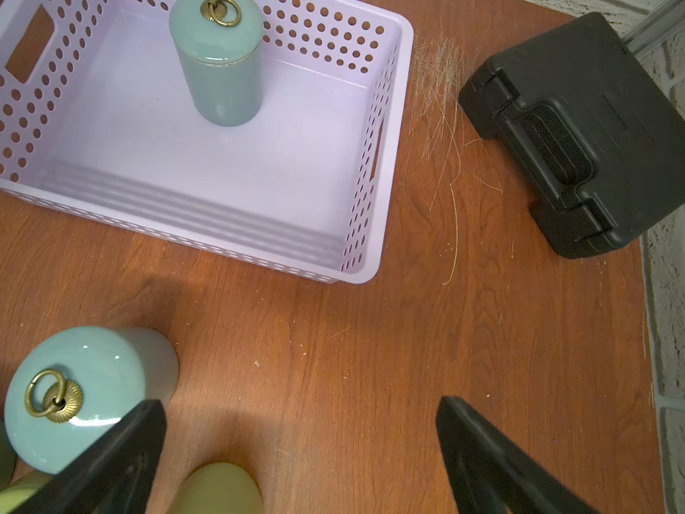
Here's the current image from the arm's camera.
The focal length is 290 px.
In camera coordinates, the lavender basket located at (197,184) has a depth of 28 cm.
From the viewpoint of this photo, the spot at pixel (582,189) is 33 cm away.
The spot at pixel (168,259) lies at roughly 26 cm from the camera.
The spot at pixel (238,264) appears at a camera distance of 28 cm.
Seen from the camera, the spot at pixel (411,304) lies at a depth of 32 cm.
Of the spot at pixel (456,189) and the spot at pixel (133,181), the lower depth value goes to the spot at pixel (133,181).
